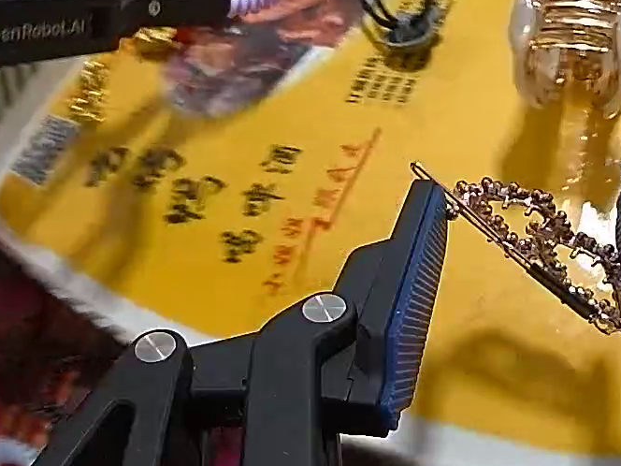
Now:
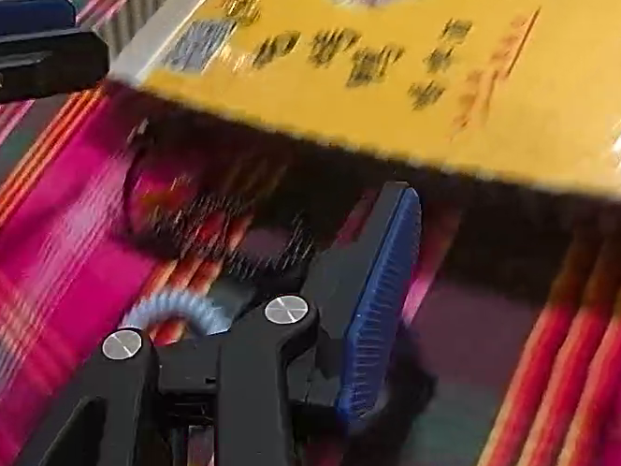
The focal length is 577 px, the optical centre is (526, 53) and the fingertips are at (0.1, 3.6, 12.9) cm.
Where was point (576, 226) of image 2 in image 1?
[383, 459]
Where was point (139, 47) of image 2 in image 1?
out of view
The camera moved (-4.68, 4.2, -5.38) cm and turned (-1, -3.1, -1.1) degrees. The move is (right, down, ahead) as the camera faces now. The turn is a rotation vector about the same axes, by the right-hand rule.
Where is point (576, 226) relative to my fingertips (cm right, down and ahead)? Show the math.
Same point in image 1: (383, 459)
Lens distortion: too large to triangulate
Depth ~ 16.9 cm
Right of the camera ~ 1.5 cm
Down from the camera ~ 5.3 cm
Offset = (right, down, depth) - fingertips = (1.5, 5.3, 16.9) - (0.1, 3.6, 12.9) = (1.4, 1.7, 4.0) cm
Would the fingertips close on that exact spot? no
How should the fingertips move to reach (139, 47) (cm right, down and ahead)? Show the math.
Same point in image 1: out of view, so can't triangulate
Depth ~ 25.8 cm
Right of the camera ~ -20.7 cm
Down from the camera ~ -0.3 cm
Offset = (right, down, depth) - fingertips = (-20.7, -0.3, 25.8) - (0.1, 3.6, 12.9) = (-20.8, -3.9, 12.9) cm
Would the fingertips close on that exact spot? no
